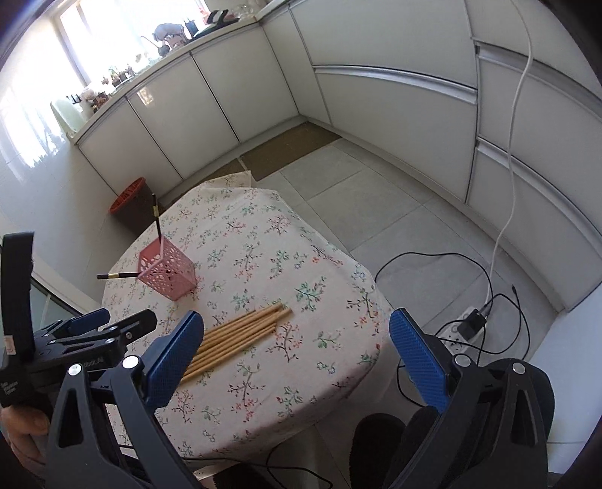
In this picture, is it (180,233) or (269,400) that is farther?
(180,233)

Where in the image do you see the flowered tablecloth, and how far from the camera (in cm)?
(263, 241), 42.1 cm

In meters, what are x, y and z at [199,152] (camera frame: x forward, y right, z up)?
(1.178, -0.566, 0.555)

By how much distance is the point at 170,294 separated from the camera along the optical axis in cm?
39.6

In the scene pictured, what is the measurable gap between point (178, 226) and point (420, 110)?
28.18 inches

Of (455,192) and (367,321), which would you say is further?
(455,192)

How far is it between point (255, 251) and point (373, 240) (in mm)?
387

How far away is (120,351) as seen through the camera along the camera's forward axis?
98 millimetres

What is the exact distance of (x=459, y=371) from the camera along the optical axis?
56 millimetres

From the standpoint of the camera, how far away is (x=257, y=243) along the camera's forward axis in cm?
42.3

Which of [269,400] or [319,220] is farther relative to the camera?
[319,220]

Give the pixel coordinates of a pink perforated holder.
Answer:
[167,273]

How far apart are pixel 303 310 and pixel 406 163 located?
635 mm

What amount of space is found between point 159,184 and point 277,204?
1.08 metres

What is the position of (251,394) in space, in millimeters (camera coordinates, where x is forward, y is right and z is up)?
(260, -60, -192)

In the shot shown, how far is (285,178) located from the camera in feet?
3.29

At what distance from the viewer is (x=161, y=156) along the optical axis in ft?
3.54

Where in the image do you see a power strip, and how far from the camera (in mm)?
[454,336], 396 mm

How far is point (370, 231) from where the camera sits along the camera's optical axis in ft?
2.23

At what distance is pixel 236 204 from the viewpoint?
0.53m
